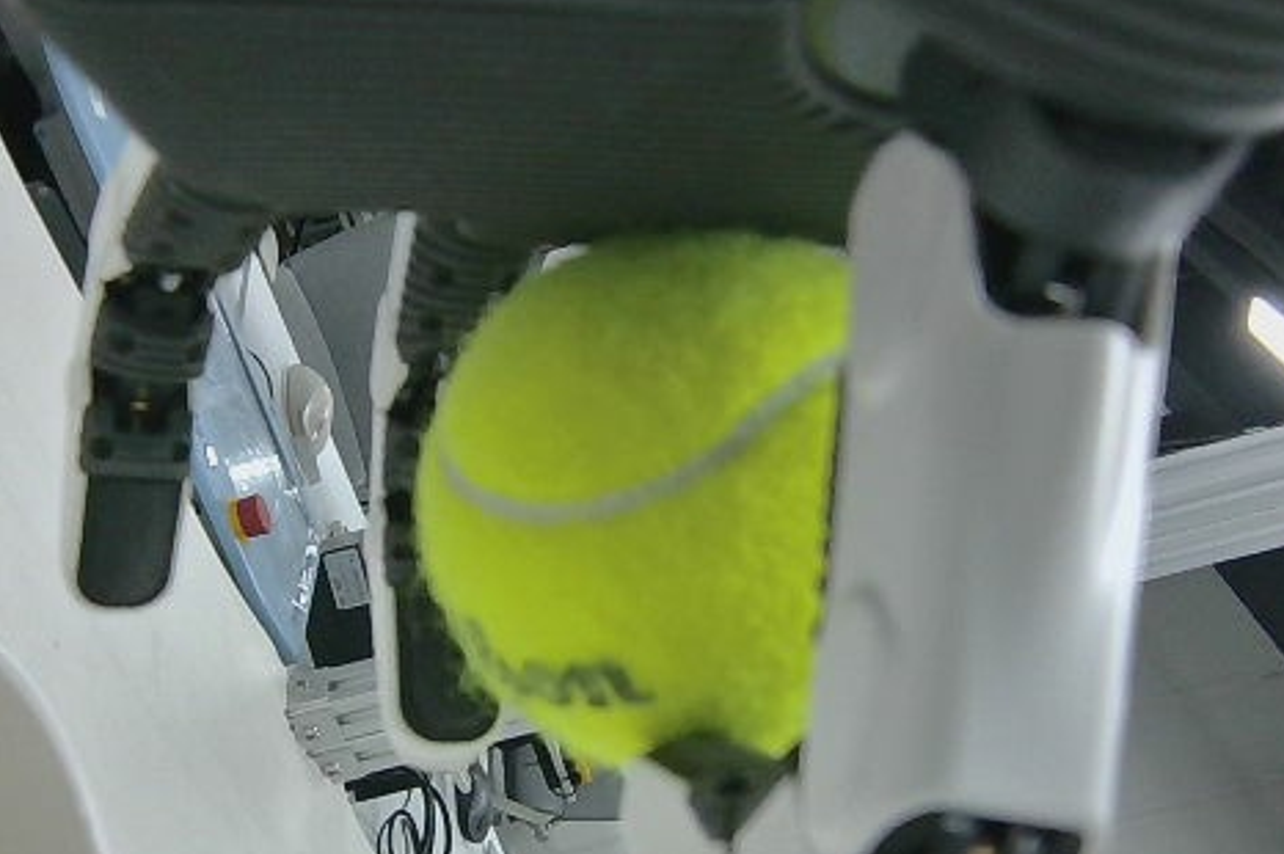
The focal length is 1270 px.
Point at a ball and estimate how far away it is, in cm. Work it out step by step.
Position in the image: (626, 453)
Edge pixels: (600, 764), (647, 237)
Span in pixels = √((647 - 600)² + (764 - 237)²) = 529 px
Real span ≈ 4.8 cm
Depth = focal length × real span / span in pixels = 1270 × 4.8 / 529 = 11.5 cm
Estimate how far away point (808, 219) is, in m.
0.109
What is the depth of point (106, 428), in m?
0.180
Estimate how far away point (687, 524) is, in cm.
10.9
